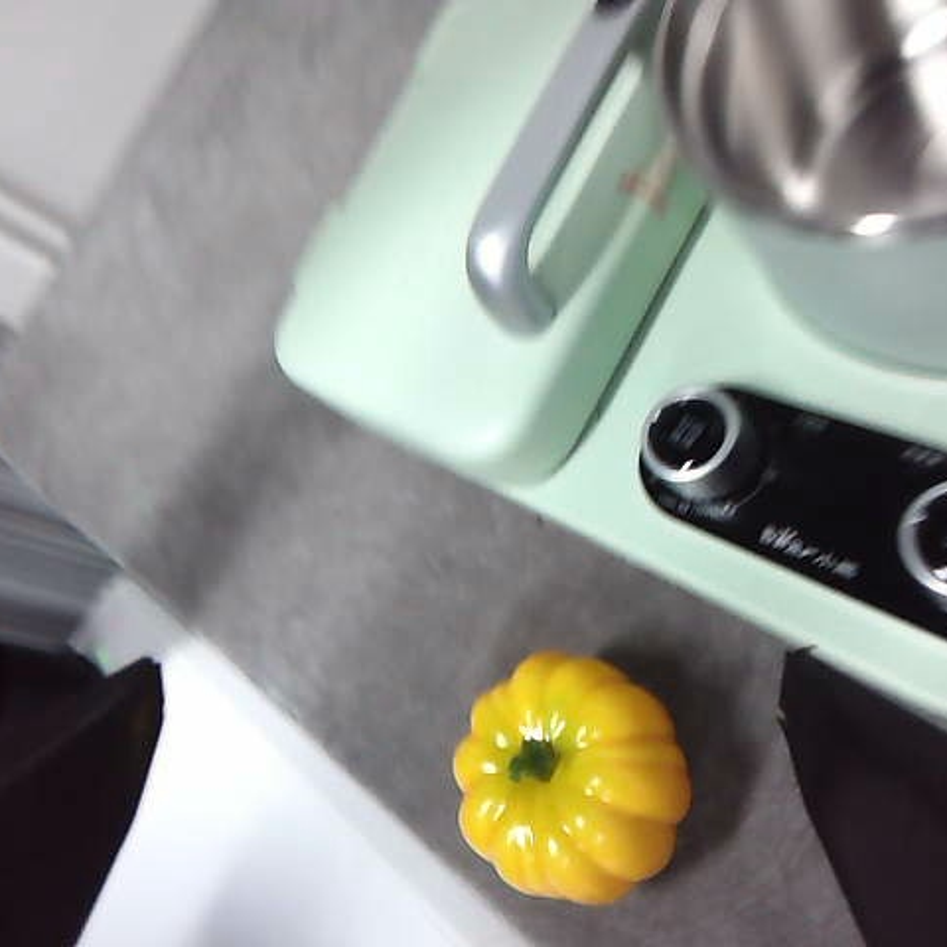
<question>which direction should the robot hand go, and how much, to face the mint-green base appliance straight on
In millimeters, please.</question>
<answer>Adjust 70 millimetres right and 11 millimetres up.</answer>
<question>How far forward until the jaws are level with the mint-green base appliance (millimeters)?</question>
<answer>I'd say 230 millimetres.</answer>
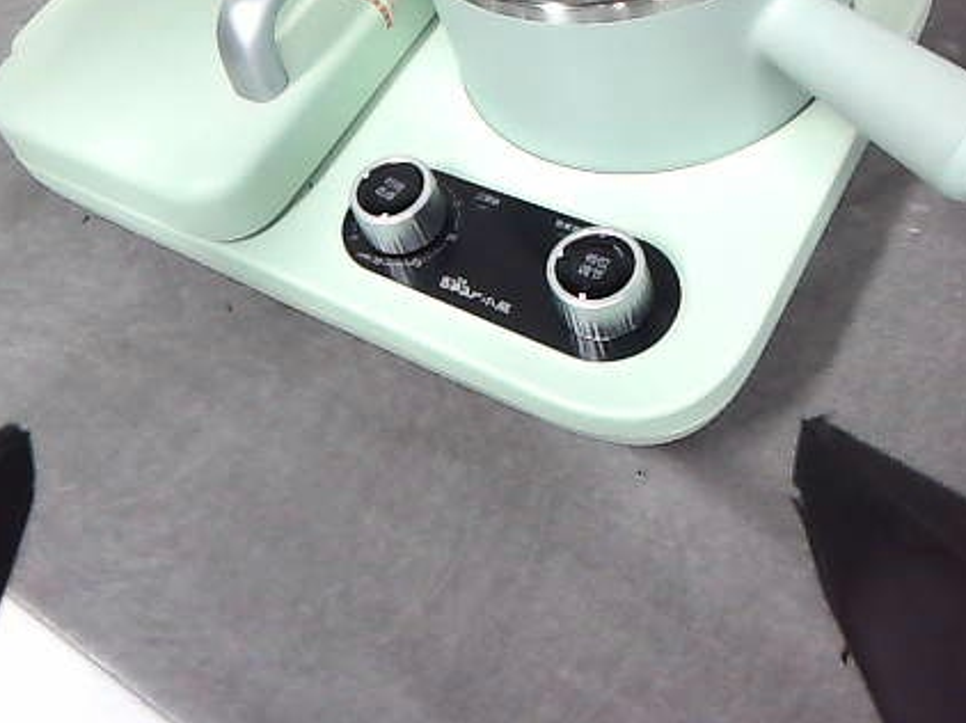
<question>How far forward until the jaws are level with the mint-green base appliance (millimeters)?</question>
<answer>I'd say 320 millimetres.</answer>
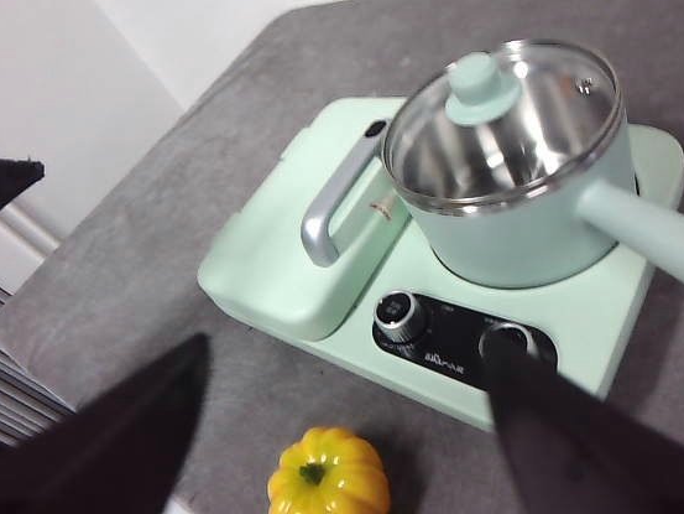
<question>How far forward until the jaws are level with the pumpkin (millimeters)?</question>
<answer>I'd say 173 millimetres.</answer>
